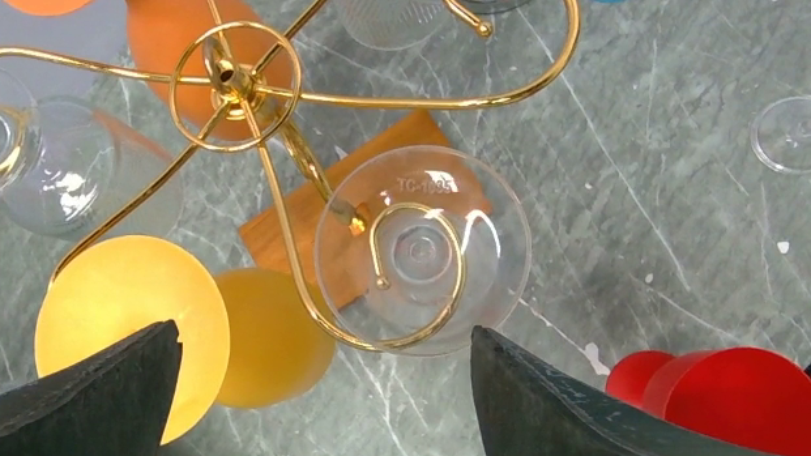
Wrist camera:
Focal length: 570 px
[request] Based on this wrist cam shot, is the gold rack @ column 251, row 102 left of where the TCP is now? (yes/no)
[reply] Yes.
